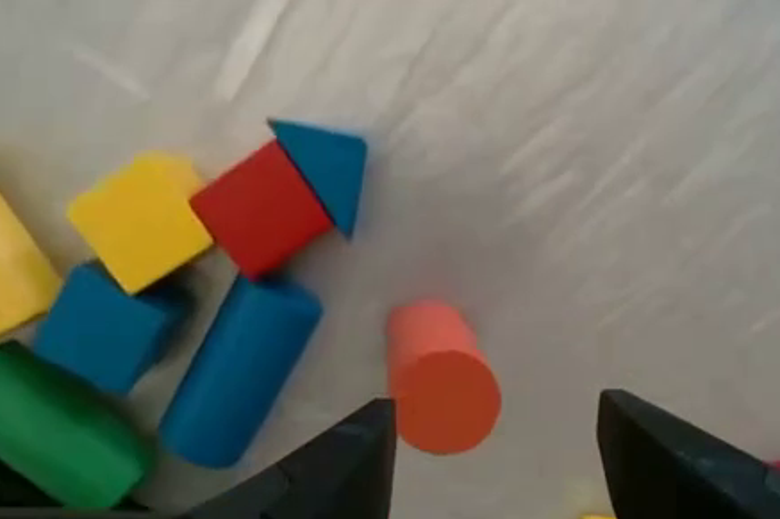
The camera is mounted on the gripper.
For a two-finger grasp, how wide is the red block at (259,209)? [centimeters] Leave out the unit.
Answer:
2.9
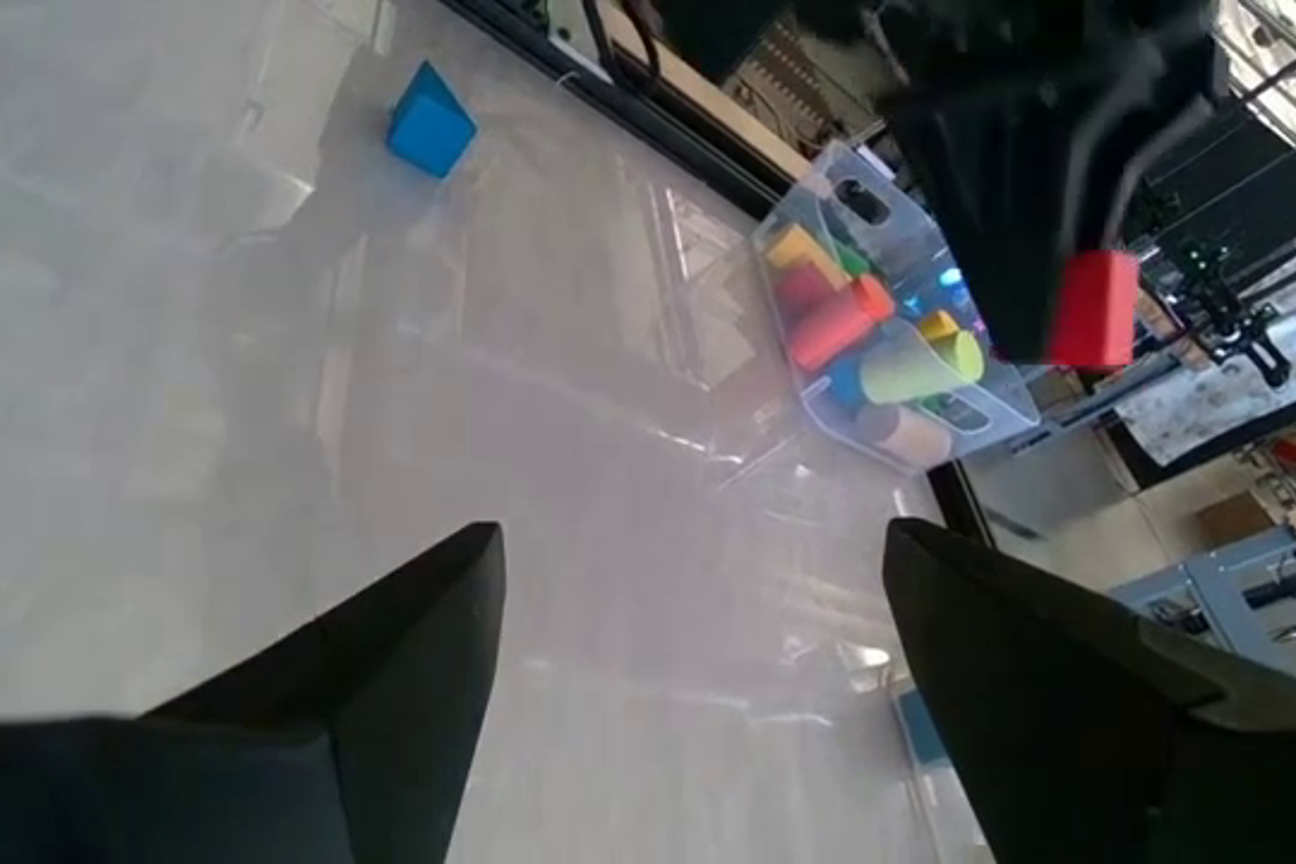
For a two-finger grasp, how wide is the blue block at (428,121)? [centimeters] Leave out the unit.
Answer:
3.2
